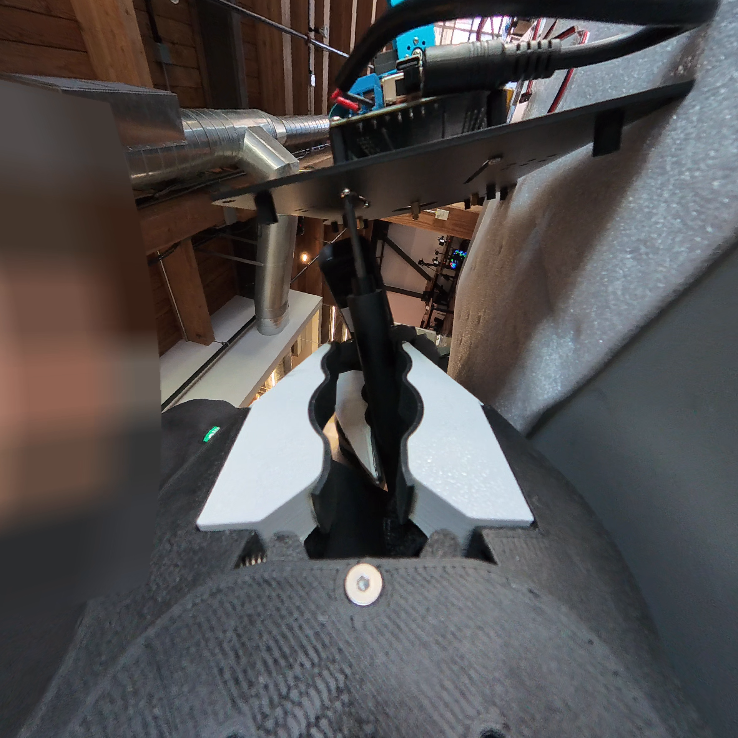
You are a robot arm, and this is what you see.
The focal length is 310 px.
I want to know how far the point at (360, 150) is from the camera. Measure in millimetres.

118 mm

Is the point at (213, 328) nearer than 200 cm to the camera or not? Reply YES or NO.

NO

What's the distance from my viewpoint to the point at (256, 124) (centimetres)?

262.6 cm

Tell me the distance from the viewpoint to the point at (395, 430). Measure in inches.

5.7 in

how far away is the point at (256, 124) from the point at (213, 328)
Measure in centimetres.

202.3 cm

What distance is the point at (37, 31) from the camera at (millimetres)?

1693 mm

